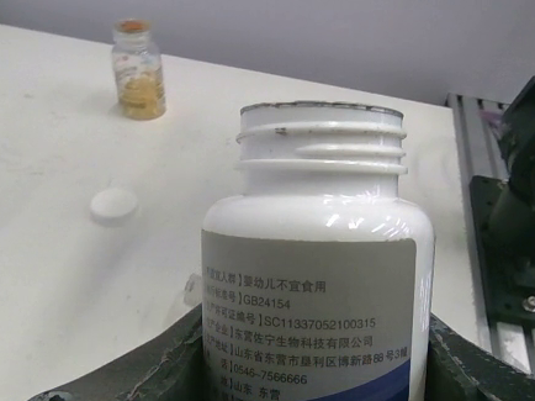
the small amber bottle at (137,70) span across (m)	0.050
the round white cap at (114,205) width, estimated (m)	0.044
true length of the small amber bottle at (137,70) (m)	0.102
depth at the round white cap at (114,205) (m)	0.435
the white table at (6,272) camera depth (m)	0.368
